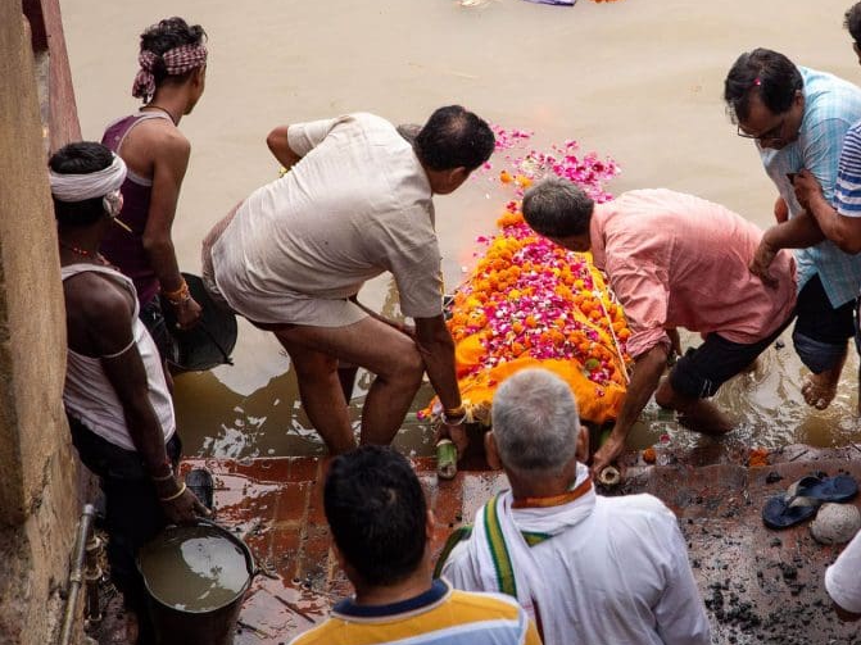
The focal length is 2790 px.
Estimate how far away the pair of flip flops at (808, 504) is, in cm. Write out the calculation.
Edge pixels: (762, 521), (855, 479)
Physical span ≈ 37.4 cm
Span in the image = √((855 − 762)² + (521 − 479)²) = 102 px
Distance = focal length × physical span ÷ span in the image = 2790 × 37.4 ÷ 102 = 1023.0 cm
